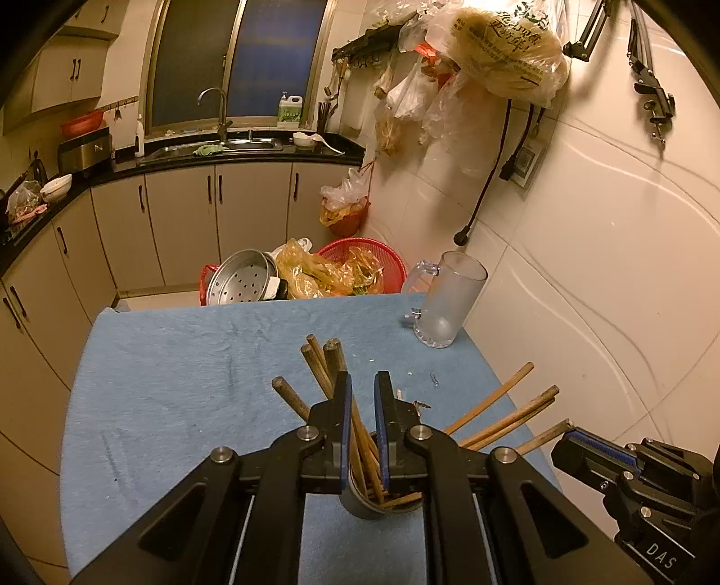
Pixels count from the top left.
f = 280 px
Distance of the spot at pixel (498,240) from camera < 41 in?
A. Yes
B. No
A
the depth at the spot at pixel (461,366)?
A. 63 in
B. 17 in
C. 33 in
B
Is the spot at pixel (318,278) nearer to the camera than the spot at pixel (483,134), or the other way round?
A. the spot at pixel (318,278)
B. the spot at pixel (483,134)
B
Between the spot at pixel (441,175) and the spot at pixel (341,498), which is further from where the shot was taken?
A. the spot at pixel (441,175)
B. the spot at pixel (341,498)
A
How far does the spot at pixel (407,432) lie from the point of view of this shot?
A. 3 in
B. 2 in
A
